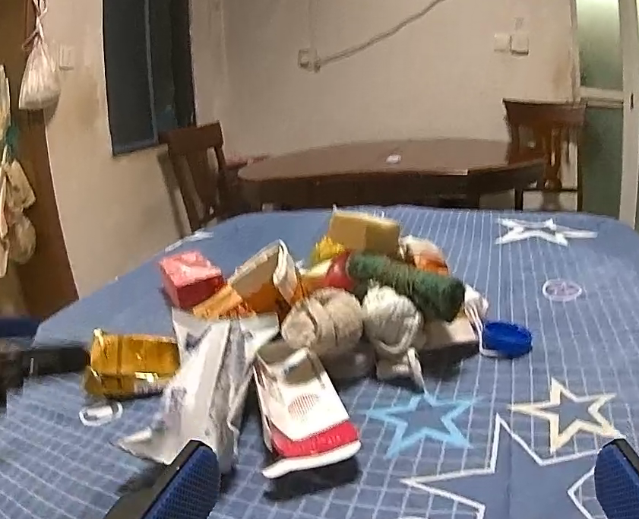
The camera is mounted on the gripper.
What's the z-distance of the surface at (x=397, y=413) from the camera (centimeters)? 26.7 cm
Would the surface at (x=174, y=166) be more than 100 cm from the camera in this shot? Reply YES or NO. YES
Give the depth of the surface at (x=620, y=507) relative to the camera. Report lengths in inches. 3.0 in
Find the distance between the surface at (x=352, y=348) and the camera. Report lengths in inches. 12.0 in
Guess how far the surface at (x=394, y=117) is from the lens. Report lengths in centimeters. 225.4 cm
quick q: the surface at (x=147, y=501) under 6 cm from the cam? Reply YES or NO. NO
